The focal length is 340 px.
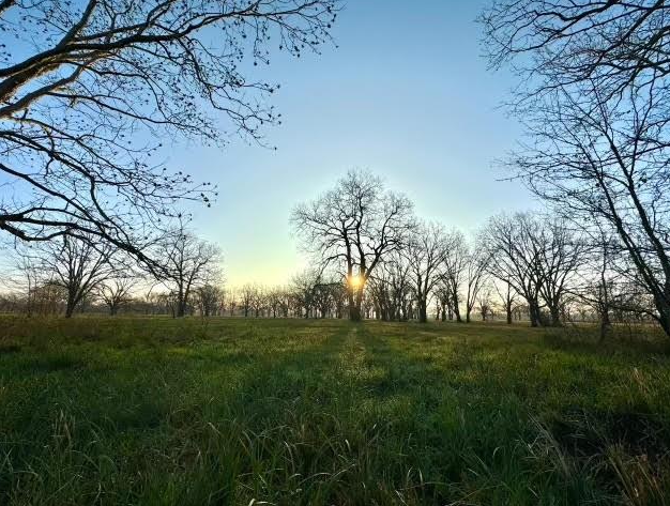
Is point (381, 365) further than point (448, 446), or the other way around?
point (381, 365)

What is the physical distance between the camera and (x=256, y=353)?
28.0 ft

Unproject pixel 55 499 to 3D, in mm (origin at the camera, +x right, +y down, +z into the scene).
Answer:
(-1525, 1343, 1861)

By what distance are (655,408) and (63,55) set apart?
10.2m

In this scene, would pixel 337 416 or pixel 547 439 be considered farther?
pixel 337 416

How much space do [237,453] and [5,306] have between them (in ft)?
227

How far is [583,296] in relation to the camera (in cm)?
867

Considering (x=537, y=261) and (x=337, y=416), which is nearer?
(x=337, y=416)

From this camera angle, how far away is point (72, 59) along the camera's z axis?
688cm

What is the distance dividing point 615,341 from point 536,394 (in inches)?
299

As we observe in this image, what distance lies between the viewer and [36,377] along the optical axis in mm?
5114

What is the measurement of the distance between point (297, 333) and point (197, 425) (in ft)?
45.5

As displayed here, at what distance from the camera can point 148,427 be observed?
3.30m

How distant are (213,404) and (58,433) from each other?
4.24 ft

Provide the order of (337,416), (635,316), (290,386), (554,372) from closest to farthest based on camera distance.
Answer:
(337,416) → (290,386) → (554,372) → (635,316)

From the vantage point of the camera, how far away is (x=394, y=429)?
322 cm

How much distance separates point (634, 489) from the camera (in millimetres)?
2009

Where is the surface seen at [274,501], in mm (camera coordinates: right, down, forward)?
(-357, 1468, 2006)

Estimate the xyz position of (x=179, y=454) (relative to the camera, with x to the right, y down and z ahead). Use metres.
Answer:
(-1.20, 1.55, 2.63)

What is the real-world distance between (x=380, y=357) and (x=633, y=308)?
6513 mm

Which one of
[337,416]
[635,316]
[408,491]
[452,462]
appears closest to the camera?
[408,491]

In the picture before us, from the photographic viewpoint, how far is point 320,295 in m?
79.3

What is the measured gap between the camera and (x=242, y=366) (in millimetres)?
6618
